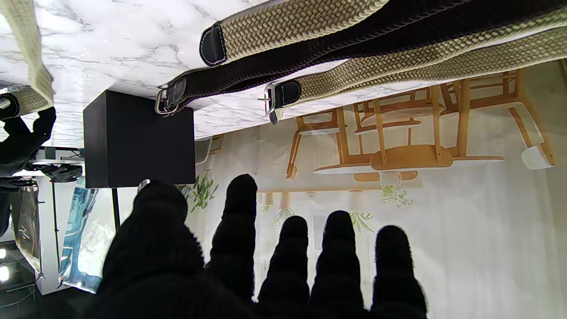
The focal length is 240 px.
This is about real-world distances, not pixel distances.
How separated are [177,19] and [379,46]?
7.12 inches

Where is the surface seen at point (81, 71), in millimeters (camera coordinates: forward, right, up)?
(295, -242, 121)

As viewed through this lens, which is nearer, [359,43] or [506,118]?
[359,43]

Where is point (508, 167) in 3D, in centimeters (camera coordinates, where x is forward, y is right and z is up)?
(50.8, 49.1, 0.5)

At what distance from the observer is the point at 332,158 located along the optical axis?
678 millimetres

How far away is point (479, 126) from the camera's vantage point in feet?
1.77

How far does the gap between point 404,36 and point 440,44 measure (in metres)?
0.06

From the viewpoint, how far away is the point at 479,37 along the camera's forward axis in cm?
21.0

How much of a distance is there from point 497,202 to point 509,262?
0.12 metres

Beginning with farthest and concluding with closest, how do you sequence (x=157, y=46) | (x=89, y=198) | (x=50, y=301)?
1. (x=50, y=301)
2. (x=89, y=198)
3. (x=157, y=46)

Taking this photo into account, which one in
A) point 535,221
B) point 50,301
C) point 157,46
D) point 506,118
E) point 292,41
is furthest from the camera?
point 50,301

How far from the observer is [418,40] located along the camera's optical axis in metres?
0.21

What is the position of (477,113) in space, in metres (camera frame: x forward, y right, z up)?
(0.542, 0.451, 0.126)

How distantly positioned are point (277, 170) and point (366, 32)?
0.58m

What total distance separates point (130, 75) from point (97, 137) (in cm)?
13.6

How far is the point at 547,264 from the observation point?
0.46 m

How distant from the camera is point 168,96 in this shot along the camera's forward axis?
0.34m

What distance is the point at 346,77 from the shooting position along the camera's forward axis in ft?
0.99

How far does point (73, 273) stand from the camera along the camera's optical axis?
209.9cm

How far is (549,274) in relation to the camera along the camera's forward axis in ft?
1.49

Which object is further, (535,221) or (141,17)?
(535,221)

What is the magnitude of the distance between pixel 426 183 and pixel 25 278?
6.16 metres

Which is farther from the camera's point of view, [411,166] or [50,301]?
[50,301]
